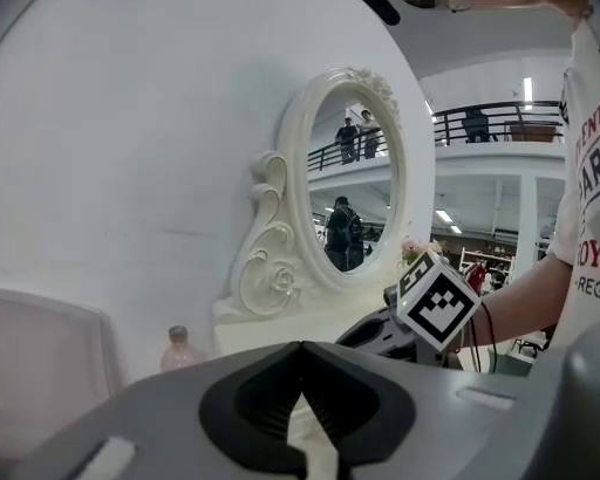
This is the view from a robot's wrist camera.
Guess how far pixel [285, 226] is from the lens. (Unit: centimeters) 34
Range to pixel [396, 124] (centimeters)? 54
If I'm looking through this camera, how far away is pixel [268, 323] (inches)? 13
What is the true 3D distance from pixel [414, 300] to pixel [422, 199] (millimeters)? 855
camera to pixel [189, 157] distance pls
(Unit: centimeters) 27
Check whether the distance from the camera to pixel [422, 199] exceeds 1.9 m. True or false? False
